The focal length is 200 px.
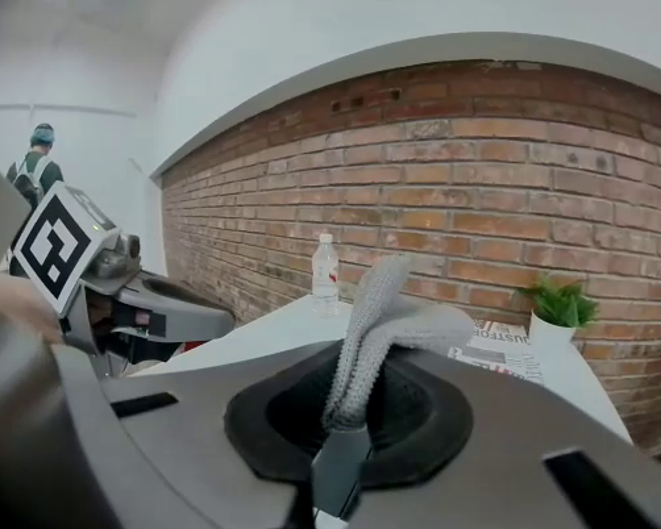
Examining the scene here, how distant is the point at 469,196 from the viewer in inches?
14.99

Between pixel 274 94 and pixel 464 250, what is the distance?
0.756 meters

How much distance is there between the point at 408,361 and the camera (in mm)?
77

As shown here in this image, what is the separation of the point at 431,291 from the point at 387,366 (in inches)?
18.45

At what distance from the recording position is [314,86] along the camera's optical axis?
0.480 meters

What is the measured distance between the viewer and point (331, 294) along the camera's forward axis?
20.29 inches

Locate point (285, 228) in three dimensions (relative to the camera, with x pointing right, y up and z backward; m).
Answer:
(-0.174, 0.135, -0.741)

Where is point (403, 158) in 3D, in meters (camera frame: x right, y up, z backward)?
(0.187, 0.276, -0.449)

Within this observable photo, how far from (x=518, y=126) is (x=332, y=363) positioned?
584mm

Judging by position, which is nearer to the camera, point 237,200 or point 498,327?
point 498,327

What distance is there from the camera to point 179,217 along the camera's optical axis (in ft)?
4.916

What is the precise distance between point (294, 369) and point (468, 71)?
0.670 m

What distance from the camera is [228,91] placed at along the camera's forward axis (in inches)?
23.74

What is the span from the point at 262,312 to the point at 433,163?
917 millimetres

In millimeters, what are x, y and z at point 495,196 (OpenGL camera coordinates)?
(376, 149, -345)

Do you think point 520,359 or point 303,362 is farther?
point 520,359

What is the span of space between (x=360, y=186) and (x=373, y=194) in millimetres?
49

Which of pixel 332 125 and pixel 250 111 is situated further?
pixel 250 111

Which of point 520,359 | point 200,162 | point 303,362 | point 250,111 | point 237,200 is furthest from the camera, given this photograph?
point 200,162

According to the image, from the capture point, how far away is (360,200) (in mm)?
545

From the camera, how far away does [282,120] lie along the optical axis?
0.658 m

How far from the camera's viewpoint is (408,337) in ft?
0.277

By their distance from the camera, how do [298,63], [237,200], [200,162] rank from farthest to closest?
1. [200,162]
2. [237,200]
3. [298,63]
